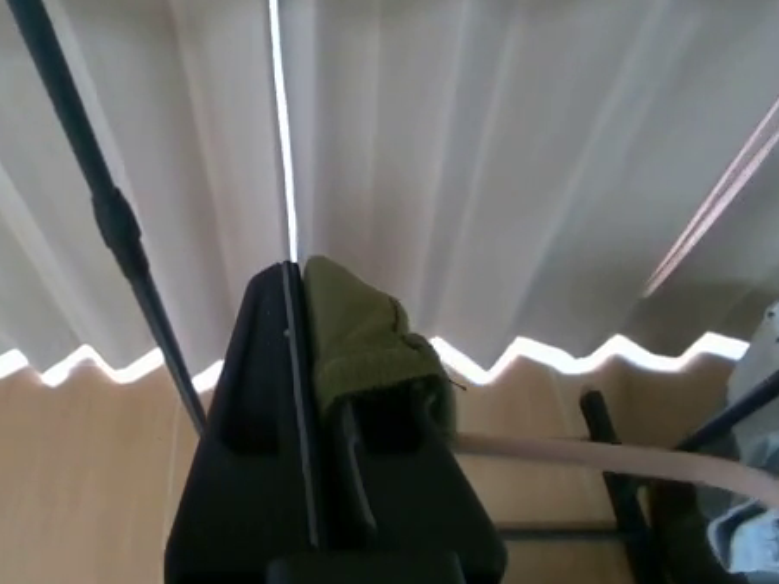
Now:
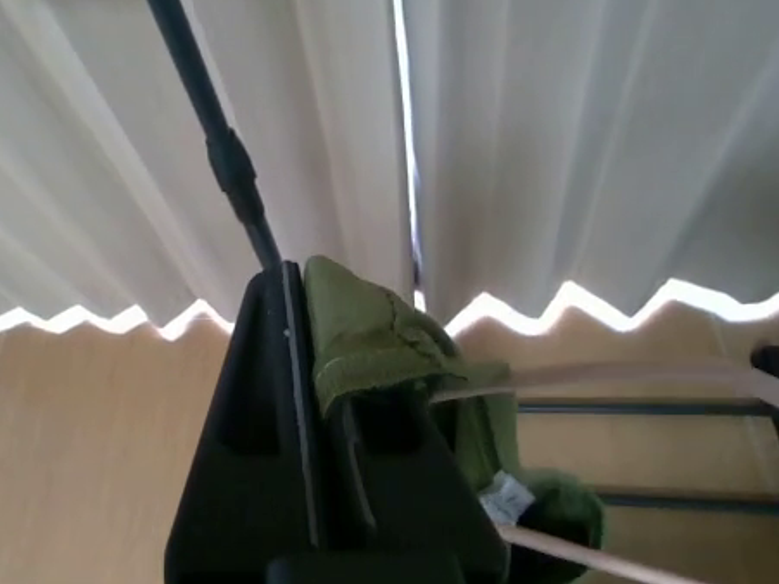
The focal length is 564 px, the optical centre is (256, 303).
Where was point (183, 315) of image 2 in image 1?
[67, 360]
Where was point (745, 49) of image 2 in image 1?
[561, 147]
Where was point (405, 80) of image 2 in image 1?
[287, 148]
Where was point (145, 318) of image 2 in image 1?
[26, 363]
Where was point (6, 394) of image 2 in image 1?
out of view
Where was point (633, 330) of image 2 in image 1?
[489, 383]
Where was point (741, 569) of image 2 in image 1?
out of view
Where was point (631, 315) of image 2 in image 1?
[487, 369]
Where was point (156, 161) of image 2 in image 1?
[43, 206]
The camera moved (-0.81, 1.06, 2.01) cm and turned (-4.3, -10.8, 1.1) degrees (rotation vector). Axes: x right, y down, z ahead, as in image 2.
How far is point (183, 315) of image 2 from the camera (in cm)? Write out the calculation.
Match in image 1: (67, 360)
Lens distortion: small
Without the rotation = (67, 360) rotated by (4.3, 10.8, -1.1) degrees = (181, 318)
Disparity in y = 318 - 315 = 3 px, too small to triangulate
Depth: about 134.9 cm
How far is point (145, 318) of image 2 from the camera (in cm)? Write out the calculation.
Match in image 1: (26, 363)
Lens distortion: small
Without the rotation = (26, 363) rotated by (4.3, 10.8, -1.1) degrees = (144, 321)
Disparity in y = 321 - 318 = 3 px, too small to triangulate
Depth: about 138.8 cm
